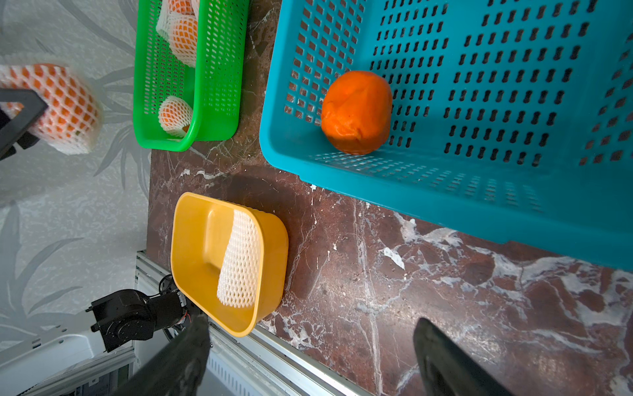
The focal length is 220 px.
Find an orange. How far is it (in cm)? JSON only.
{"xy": [357, 102], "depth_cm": 19.7}
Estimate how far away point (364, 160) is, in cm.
22.0
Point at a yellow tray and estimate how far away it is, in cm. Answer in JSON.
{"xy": [203, 216], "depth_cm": 43.6}
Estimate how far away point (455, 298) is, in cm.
21.1
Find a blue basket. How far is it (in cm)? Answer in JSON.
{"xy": [504, 160], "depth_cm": 19.1}
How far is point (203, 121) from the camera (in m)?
0.338
